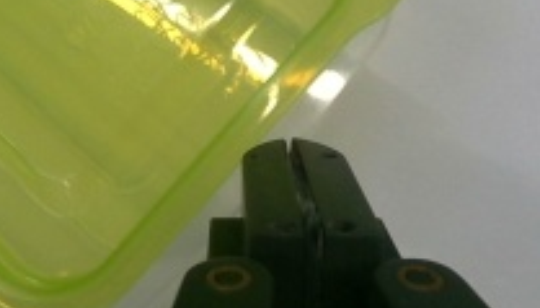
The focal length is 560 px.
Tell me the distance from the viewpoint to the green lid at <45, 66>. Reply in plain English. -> The depth of the green lid at <45, 66> is 166 mm.
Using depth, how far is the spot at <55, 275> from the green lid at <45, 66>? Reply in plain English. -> Between the spot at <55, 275> and the green lid at <45, 66>, the distance is 62 mm.
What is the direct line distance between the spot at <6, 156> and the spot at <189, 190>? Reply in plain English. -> Measured point to point, the spot at <6, 156> and the spot at <189, 190> are 57 mm apart.
